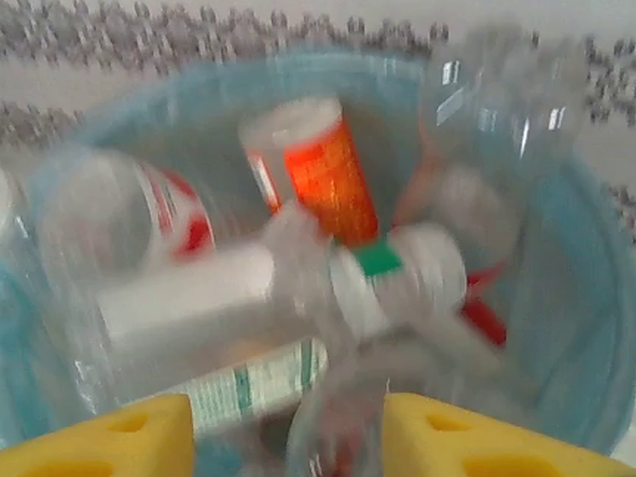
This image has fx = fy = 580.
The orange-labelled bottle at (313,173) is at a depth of 29.4 cm.
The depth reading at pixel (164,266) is 24.5 cm.
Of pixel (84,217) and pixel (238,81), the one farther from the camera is pixel (238,81).
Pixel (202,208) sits 27.4 cm from the camera.
